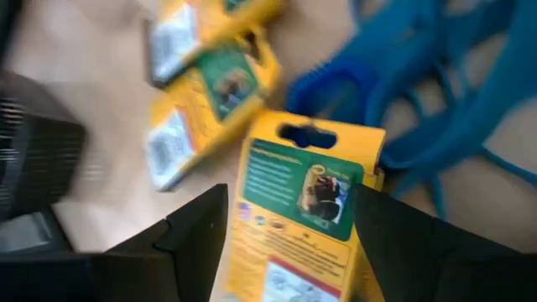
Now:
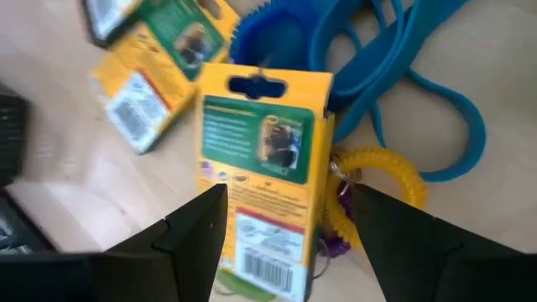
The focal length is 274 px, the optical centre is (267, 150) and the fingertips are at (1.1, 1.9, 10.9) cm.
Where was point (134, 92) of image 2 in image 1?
[170, 128]
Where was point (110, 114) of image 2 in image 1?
[146, 146]
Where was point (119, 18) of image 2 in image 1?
[179, 63]
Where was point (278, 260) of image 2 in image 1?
out of view
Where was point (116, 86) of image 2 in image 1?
[158, 122]
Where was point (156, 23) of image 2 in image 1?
[204, 67]
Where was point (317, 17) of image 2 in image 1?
[377, 79]
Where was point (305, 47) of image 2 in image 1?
[362, 106]
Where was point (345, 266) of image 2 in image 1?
out of view
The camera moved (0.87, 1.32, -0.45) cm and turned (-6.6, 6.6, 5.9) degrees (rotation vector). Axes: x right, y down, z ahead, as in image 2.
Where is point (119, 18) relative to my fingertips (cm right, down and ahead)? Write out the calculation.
In image 1: (179, 63)
Lens distortion: small, but there's too little parallax to triangulate reliably
Depth by eye ≈ 16.3 cm
Right of the camera ≈ -8.9 cm
Down from the camera ≈ -8.0 cm
Offset = (right, down, depth) - fingertips = (-8.9, -8.0, 16.3) - (1.1, 1.9, 10.9) = (-10.0, -9.9, 5.4) cm
Between the fingers? no
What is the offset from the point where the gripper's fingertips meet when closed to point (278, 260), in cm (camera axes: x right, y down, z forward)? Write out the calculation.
In image 1: out of view, so can't triangulate
Depth by eye ≈ 12.2 cm
Right of the camera = (x - centre x) * depth / focal length = (278 - 267) * 12.2 / 274 = 0.5 cm
Down from the camera = (y - centre y) * depth / focal length = (260 - 150) * 12.2 / 274 = 4.9 cm
Offset = (right, down, depth) - fingertips = (0.5, 4.9, 12.2) - (1.1, 1.9, 10.9) = (-0.6, 3.0, 1.3) cm
Between the fingers? no
